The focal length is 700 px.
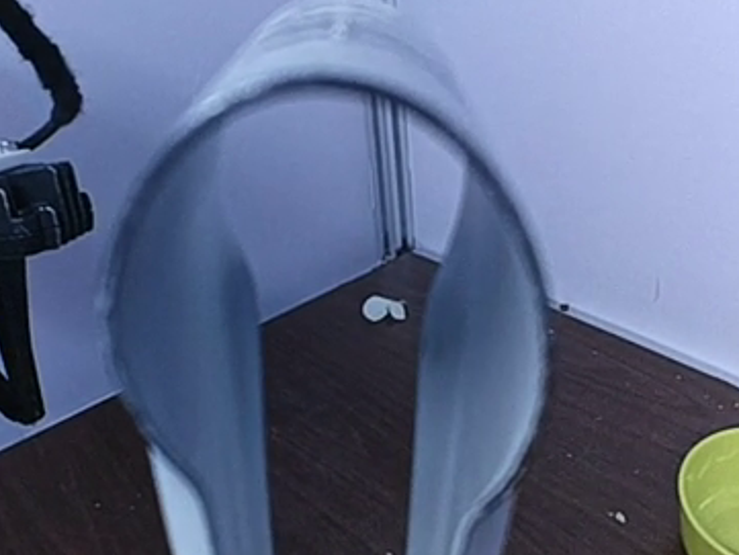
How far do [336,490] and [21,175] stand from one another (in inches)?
12.22

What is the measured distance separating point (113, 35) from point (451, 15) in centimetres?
30.4

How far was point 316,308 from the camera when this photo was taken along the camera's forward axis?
0.641 metres

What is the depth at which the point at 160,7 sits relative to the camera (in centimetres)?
52.7

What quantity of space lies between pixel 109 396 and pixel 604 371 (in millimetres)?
420

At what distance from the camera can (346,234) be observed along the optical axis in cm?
74.1

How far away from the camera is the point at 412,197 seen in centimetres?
74.8

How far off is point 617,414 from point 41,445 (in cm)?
43.3

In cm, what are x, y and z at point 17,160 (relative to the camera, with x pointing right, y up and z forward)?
(-10.8, 3.7, 19.4)

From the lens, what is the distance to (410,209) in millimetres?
755

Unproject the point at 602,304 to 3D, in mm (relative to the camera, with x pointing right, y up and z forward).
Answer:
(210, -23, 604)

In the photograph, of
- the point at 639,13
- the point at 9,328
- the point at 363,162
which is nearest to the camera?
the point at 9,328

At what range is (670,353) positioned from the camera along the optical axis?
55.5 cm

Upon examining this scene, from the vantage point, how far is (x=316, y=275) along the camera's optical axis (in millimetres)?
727

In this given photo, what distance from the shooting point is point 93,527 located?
407 mm

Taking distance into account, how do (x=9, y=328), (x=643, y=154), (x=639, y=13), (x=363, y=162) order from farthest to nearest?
(x=363, y=162) > (x=643, y=154) > (x=639, y=13) > (x=9, y=328)

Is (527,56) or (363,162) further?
(363,162)

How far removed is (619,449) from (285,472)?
0.226 metres

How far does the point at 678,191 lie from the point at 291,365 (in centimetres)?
34.1

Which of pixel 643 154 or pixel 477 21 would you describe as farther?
pixel 477 21

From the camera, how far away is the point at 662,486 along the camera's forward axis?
0.407 metres

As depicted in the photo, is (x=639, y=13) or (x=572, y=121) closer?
(x=639, y=13)

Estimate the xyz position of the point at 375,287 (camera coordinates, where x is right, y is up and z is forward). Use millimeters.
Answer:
(6, -10, 668)
